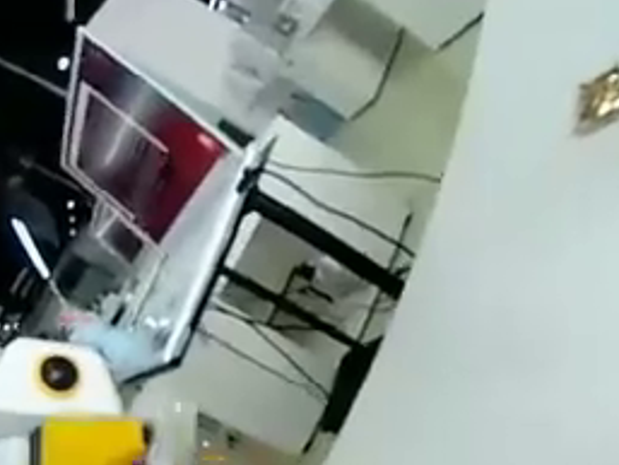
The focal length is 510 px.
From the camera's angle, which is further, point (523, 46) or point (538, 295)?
point (523, 46)

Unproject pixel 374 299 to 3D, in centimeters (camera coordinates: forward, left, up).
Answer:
(225.9, -30.0, -29.6)

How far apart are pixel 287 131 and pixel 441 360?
5.864ft

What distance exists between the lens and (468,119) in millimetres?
560

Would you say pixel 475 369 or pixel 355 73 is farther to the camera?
pixel 355 73

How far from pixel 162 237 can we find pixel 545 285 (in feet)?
2.027

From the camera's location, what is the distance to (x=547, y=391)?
0.880 ft

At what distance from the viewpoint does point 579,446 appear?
0.224m

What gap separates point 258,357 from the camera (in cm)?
182.7

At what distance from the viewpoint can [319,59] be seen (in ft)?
12.381

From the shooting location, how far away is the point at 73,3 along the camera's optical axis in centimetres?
398.0

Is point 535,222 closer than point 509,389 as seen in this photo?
No

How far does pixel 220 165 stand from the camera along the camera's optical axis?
56.9 centimetres

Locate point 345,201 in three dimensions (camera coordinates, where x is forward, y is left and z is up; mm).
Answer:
(2221, -162, 136)

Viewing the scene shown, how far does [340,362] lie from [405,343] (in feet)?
5.382

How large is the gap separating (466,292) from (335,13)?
385.3 centimetres

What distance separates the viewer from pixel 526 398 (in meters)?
0.280

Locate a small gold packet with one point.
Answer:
(605, 87)
